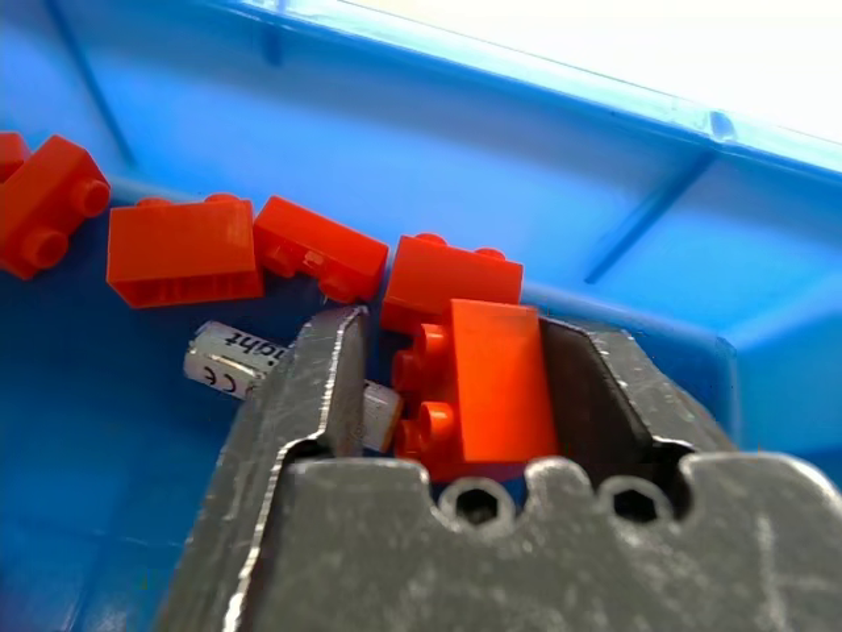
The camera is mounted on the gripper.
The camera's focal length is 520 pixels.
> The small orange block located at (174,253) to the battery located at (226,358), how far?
2.7 centimetres
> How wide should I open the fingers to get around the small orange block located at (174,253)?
3.1 centimetres
